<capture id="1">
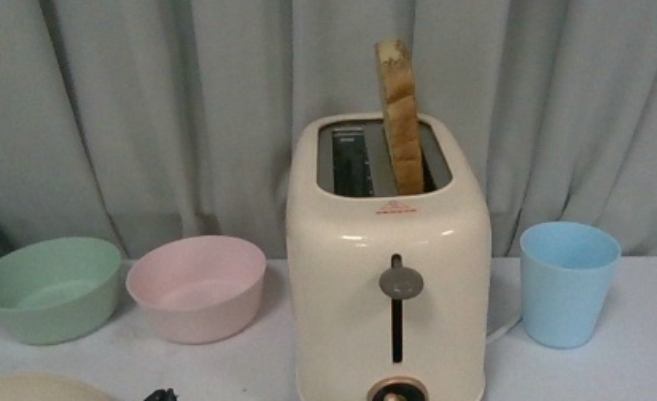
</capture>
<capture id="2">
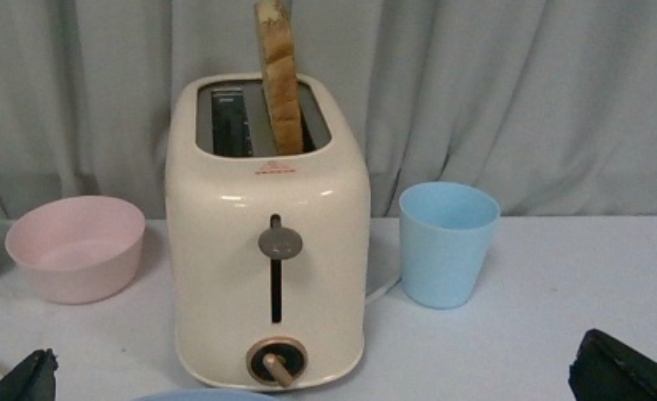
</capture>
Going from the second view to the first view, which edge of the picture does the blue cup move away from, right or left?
left
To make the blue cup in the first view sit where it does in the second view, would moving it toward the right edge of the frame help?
no
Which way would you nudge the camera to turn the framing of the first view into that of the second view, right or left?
right
